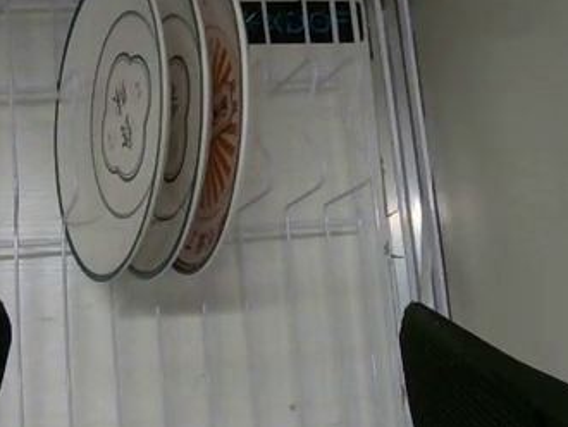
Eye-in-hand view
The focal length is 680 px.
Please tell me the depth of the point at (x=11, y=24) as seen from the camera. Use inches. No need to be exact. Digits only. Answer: 19
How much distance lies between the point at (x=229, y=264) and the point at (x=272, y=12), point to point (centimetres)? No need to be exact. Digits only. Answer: 19
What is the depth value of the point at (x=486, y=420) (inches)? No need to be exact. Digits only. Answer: 4
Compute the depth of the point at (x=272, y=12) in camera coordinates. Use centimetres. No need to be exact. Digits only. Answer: 51
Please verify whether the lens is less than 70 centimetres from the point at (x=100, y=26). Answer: Yes.
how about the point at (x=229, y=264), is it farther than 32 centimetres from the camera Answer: Yes.
